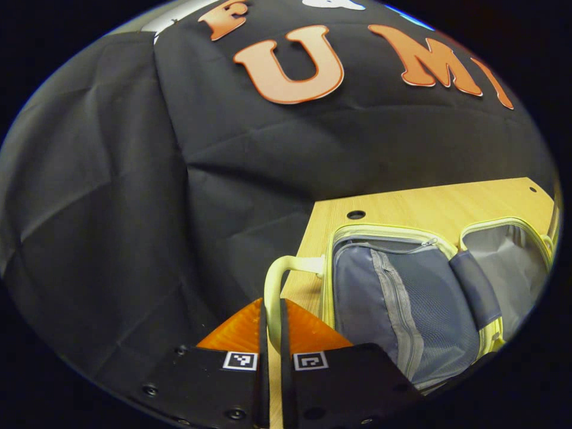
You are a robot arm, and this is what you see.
Prompt: Estimate the distance between the camera and point x=406, y=142. In mm, please. No need to be exact.
Response: 457 mm.

Prompt: Depth estimate for point x=206, y=345, please. In mm, please. No need to be exact.
Response: 69 mm.

Prompt: At what distance from the camera does point x=406, y=186 appear (mm)? No need to be exact.
Response: 541 mm.

Prompt: What is the depth value of point x=357, y=105 (mm)? No need to be exact.
Response: 431 mm.

Prompt: distance point x=357, y=105 and point x=381, y=168
In mm, please. No need to be exact.
Response: 237 mm.

Prompt: Estimate the camera's range to point x=266, y=195. In mm, please. No need to be exact.
Response: 667 mm.

Prompt: depth of point x=215, y=354
In mm, please. No need to be exact.
Response: 58 mm.

